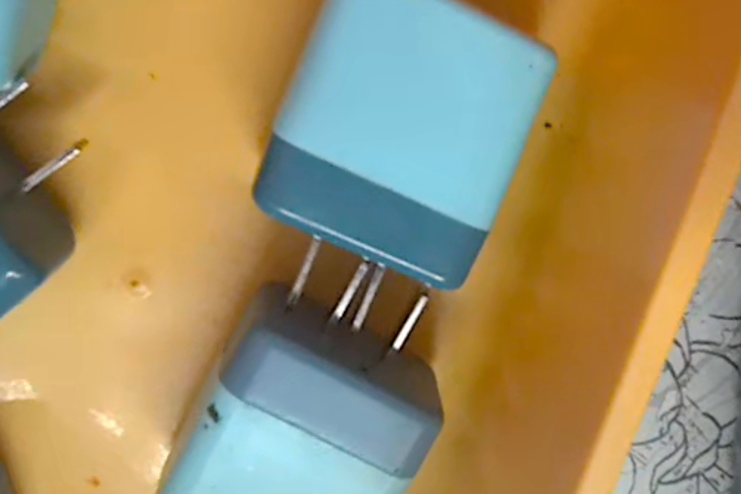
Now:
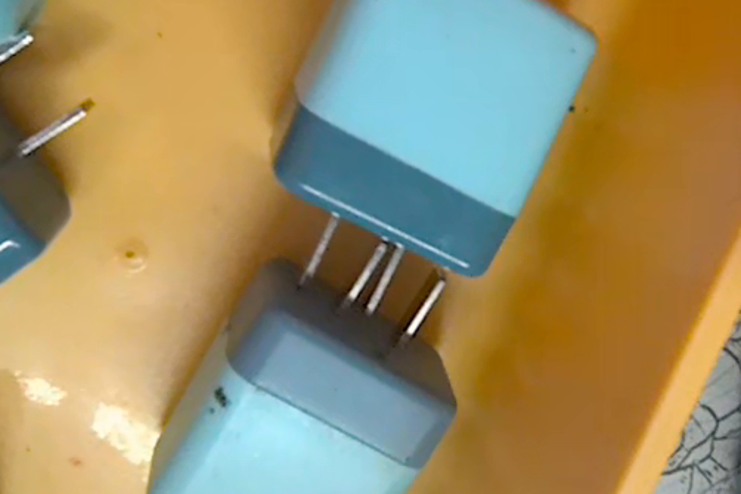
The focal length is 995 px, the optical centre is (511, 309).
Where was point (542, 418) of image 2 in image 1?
[522, 426]
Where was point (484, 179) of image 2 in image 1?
[453, 195]
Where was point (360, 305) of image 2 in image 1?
[347, 322]
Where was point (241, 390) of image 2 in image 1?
[232, 406]
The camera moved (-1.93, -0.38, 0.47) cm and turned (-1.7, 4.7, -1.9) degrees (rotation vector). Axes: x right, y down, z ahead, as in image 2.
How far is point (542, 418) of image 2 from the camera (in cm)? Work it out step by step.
Same point in image 1: (522, 426)
Lens distortion: small, but non-square pixels can throw off triangulation
Depth by eye ≈ 17.9 cm
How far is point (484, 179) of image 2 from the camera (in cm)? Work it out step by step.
Same point in image 1: (453, 195)
Lens distortion: small
With the camera's turn undone = (453, 195) rotated by (1.7, -4.7, 1.9) degrees = (375, 161)
Disparity in x = 375 - 484 = -109 px
Pixels from centre = 375 - 511 = -136 px
Depth = (focal length * move right - pixels from centre * move ahead) / disparity = (995 * (-1.93) - (-136) * 0.47) / (-109) = (-1920.35 - (-63.92)) / (-109) = -1856.43 / (-109) = 17.0 cm
